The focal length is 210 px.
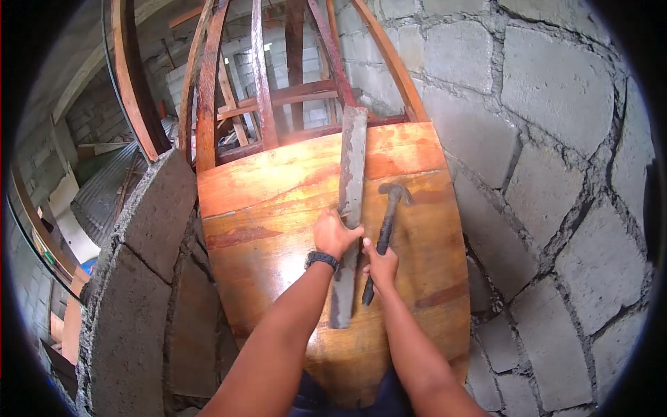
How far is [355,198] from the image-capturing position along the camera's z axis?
56.1 centimetres

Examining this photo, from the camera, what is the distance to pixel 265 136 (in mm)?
639

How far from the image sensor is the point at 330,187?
622 millimetres

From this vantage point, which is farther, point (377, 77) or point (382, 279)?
point (377, 77)

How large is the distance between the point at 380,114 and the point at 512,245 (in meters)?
0.939

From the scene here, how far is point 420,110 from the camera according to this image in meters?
0.638

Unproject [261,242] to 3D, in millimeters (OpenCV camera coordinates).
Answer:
(-223, 90, 619)

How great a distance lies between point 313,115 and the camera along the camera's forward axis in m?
3.309

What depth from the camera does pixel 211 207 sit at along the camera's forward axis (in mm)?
618

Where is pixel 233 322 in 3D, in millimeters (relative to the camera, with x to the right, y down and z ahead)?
(-338, 362, 587)

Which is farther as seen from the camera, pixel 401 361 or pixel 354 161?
pixel 354 161

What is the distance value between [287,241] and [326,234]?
0.165 m

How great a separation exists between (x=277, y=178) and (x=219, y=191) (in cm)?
20.3

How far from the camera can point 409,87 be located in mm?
640

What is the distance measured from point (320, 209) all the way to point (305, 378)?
1.987 feet

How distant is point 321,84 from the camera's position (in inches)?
53.78

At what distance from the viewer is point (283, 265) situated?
61.3cm

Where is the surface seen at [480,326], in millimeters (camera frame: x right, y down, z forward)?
(513, 399, 544)

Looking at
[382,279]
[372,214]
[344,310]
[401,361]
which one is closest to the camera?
[401,361]

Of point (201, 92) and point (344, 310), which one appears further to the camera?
point (201, 92)

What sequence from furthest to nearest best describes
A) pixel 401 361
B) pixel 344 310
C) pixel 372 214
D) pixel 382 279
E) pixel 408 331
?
pixel 372 214
pixel 344 310
pixel 382 279
pixel 408 331
pixel 401 361

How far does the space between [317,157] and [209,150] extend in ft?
1.302

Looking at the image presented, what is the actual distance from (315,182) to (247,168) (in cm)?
22.4
